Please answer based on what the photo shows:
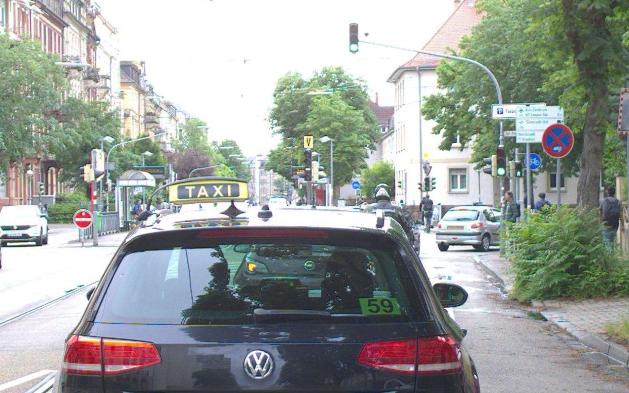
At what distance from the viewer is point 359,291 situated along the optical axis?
257 inches

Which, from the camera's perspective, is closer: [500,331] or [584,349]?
[584,349]

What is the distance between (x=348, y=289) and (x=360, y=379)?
0.34 metres

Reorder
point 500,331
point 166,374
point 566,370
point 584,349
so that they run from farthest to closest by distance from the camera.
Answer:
point 500,331
point 584,349
point 566,370
point 166,374

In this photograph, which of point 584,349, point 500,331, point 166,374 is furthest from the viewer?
point 500,331

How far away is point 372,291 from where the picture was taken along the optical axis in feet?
21.4

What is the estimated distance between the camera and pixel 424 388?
6.38 metres

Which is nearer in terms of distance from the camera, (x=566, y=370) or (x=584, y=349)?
(x=566, y=370)

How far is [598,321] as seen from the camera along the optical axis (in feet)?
74.9

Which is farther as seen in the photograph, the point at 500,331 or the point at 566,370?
the point at 500,331

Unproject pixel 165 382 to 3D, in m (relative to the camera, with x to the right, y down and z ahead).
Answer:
(-0.54, 0.68, 6.42)

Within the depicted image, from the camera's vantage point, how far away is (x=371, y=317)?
654 cm

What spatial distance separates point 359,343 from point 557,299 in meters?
21.5

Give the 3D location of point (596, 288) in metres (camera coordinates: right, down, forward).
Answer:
(4.41, 1.43, 27.58)

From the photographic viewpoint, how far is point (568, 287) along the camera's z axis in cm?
2773

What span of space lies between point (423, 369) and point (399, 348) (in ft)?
0.49

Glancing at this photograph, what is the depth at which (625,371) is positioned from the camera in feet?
54.7

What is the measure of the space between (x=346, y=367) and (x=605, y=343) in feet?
43.8

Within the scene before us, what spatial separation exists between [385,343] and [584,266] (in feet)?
71.9

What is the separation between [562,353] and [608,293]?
933 cm

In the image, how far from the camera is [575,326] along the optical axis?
22.3 m

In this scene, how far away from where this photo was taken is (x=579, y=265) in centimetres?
2770

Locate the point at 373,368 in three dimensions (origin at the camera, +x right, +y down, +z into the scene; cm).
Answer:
(21, 63, 644)
